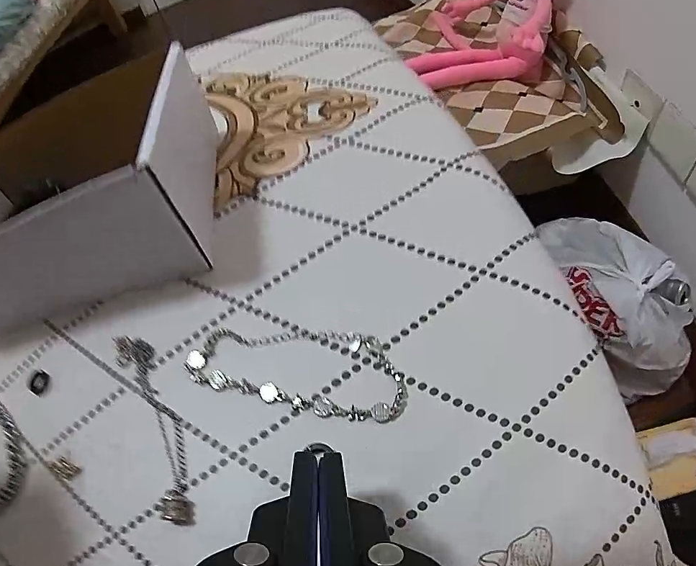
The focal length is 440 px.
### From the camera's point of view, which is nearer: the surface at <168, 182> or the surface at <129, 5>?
the surface at <168, 182>

